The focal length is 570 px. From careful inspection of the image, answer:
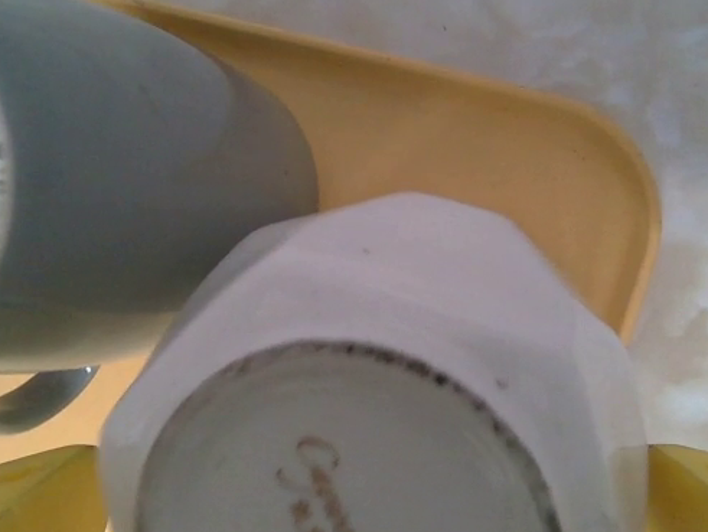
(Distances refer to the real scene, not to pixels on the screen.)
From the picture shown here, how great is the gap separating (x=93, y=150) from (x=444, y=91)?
0.104 meters

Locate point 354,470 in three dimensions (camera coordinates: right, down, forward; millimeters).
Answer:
(0, 21, 59)

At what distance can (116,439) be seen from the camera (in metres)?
0.067

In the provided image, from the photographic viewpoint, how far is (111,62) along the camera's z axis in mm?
92

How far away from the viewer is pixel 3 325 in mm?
82

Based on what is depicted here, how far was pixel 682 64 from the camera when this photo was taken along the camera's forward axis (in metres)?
0.152

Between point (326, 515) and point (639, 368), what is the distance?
0.426 feet

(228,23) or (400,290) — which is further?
(228,23)

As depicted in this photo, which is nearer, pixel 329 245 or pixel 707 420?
pixel 329 245

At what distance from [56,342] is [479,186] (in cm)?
11.4

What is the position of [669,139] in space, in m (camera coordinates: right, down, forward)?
(0.088, -0.035, 0.154)

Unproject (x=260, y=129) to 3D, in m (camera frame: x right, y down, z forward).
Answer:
(-0.022, -0.032, 0.133)

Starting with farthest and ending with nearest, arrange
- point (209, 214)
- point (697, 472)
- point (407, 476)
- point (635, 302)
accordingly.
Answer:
point (635, 302) → point (209, 214) → point (697, 472) → point (407, 476)

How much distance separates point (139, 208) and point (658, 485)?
0.093 metres

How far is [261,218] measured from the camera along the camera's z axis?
5.14 inches

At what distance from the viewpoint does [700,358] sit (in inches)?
6.16

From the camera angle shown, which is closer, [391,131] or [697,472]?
[697,472]

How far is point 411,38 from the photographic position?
0.164m

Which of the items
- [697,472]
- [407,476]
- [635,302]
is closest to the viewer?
[407,476]

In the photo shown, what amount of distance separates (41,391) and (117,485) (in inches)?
4.49

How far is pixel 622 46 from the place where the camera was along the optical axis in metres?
0.155

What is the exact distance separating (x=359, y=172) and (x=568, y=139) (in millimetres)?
59

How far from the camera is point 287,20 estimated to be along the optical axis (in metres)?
0.171
